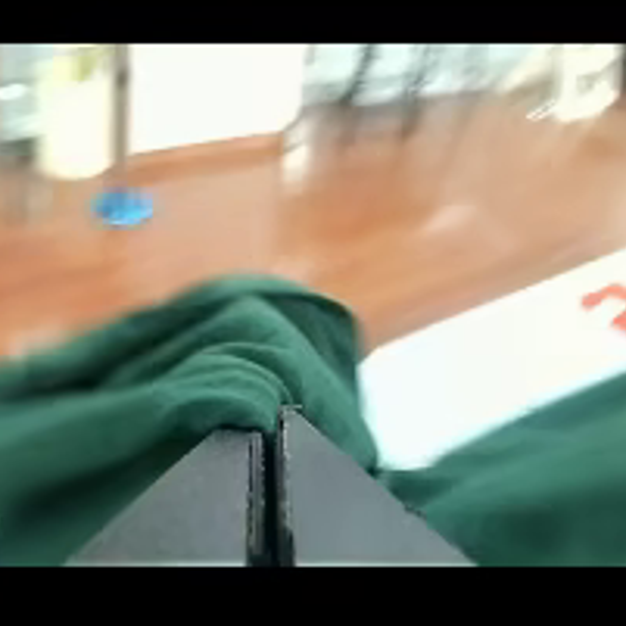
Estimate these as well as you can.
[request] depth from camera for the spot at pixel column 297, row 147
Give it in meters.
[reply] 1.733
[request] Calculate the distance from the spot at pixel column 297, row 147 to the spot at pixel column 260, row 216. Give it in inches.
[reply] 13.9
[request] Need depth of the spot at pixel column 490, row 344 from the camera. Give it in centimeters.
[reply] 119.9
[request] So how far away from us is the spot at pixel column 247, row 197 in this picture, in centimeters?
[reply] 149.7
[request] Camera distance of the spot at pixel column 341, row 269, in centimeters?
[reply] 134.3
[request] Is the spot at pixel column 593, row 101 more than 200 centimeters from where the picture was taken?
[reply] Yes.
